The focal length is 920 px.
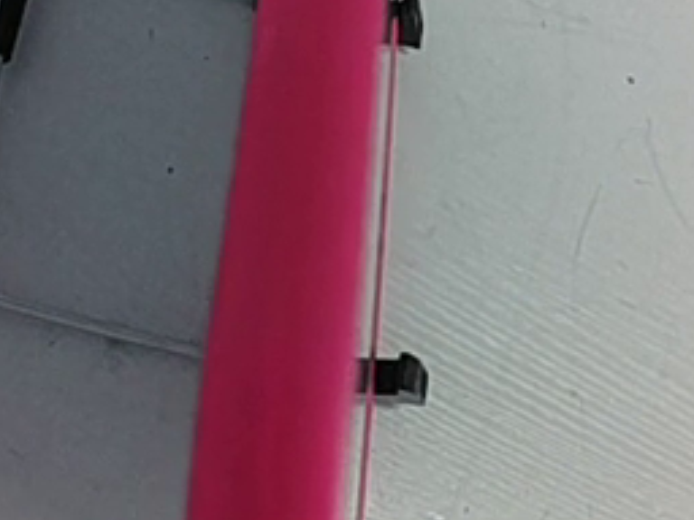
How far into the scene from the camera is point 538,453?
1.165ft

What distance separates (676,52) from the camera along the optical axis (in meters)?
0.470

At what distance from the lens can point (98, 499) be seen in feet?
0.940

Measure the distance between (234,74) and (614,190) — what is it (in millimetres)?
184

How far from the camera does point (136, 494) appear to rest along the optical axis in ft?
0.957

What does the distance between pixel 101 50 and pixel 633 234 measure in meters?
0.248

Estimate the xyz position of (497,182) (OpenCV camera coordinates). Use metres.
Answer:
(0.065, -0.032, 0.392)

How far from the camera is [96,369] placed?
0.299 meters

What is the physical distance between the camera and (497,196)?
15.33 inches

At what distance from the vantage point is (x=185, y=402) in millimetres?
308

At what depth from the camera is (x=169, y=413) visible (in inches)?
12.01

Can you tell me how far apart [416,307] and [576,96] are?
5.73 inches

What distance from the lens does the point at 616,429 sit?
1.225 ft

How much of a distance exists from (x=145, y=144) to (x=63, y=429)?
109 millimetres

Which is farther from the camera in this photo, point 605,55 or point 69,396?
point 605,55

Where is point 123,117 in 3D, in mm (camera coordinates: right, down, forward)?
(-83, -52, 333)

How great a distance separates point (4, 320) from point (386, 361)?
13.4 cm

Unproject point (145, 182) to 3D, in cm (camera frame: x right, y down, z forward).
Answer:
(-7.3, -2.7, 32.8)

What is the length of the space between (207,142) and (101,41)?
57 millimetres
